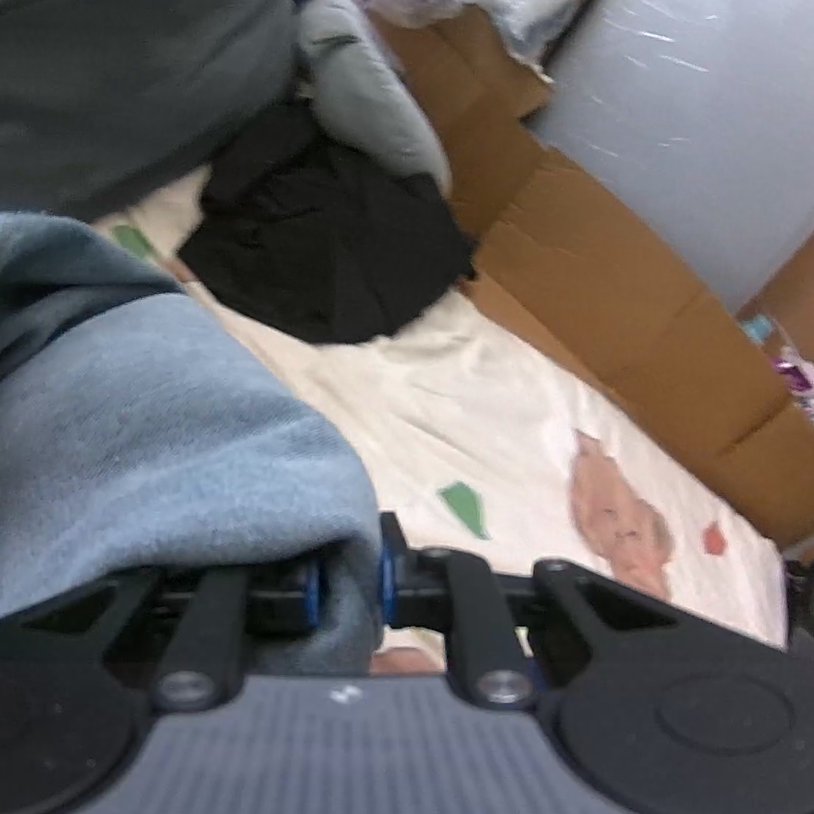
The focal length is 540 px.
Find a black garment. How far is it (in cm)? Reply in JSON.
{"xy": [332, 249], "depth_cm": 47.9}
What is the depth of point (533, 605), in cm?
8.6
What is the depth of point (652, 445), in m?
0.643
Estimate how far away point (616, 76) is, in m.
0.595
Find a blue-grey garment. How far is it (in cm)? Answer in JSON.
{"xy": [57, 49], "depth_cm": 26.1}
